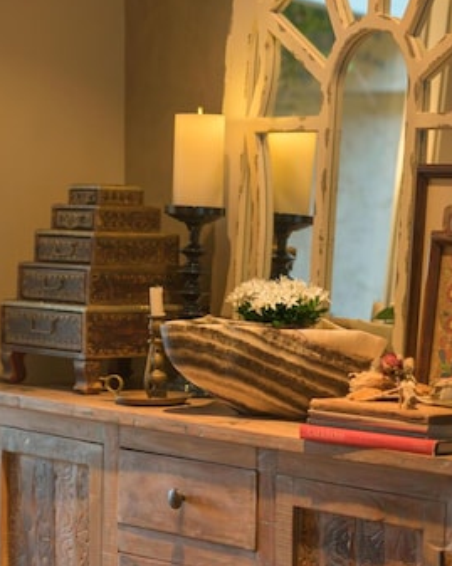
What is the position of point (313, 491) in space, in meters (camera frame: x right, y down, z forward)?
(0.15, 0.35, 3.03)

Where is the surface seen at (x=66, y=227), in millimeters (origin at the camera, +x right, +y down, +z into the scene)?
(-345, -120, 3888)

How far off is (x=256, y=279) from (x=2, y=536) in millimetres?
776

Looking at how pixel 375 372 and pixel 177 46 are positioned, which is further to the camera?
pixel 177 46

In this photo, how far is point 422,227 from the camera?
332 cm

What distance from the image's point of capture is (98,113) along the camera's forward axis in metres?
4.22

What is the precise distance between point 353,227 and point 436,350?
412mm

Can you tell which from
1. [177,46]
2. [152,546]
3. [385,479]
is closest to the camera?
[385,479]

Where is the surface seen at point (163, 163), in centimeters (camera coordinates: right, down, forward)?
(-14, -27, 413)

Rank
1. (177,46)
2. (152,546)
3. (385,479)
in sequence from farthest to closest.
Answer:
(177,46)
(152,546)
(385,479)

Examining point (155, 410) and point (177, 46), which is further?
point (177, 46)

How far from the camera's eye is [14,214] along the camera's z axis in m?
4.10

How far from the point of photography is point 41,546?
12.2 feet

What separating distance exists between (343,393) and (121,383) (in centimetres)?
61

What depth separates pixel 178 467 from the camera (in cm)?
333

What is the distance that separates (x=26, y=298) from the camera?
3928 mm

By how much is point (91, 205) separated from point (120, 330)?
0.28 m

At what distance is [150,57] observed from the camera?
417 centimetres

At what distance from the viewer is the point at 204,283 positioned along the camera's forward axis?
156 inches

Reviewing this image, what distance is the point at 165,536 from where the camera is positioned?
3373 millimetres

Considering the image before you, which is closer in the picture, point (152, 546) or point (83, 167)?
point (152, 546)

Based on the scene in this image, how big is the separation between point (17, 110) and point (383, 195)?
102 cm

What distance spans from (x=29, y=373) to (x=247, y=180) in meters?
0.70
